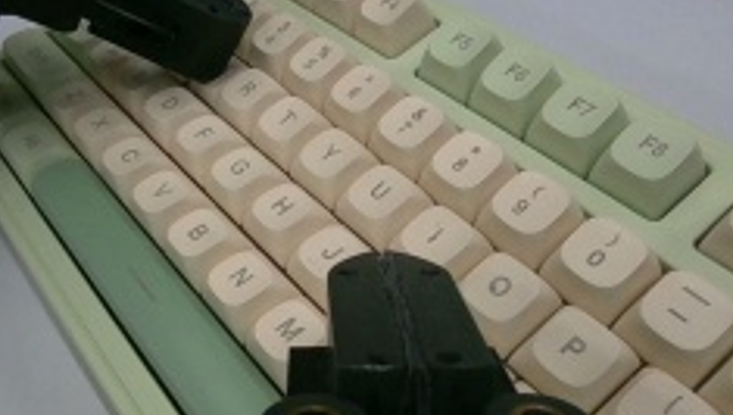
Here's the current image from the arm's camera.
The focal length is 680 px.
### In this picture, how far from the camera is the spot at x=185, y=129? Use centimeters.
Roughly 18.7 centimeters.

### Roughly how far is the spot at x=238, y=322 from the spot at x=647, y=35 in the actual scene? Use centimeters.
Just about 17.0 centimeters.

### Report the depth value at the spot at x=647, y=35. Use centimeters.
23.4 centimeters.

### Can you tell how far the spot at x=687, y=279 is from the camera? Use centimeters.
The spot at x=687, y=279 sits about 13.1 centimeters away.

### camera to the spot at x=397, y=191 longer than camera to the spot at x=375, y=29?
no

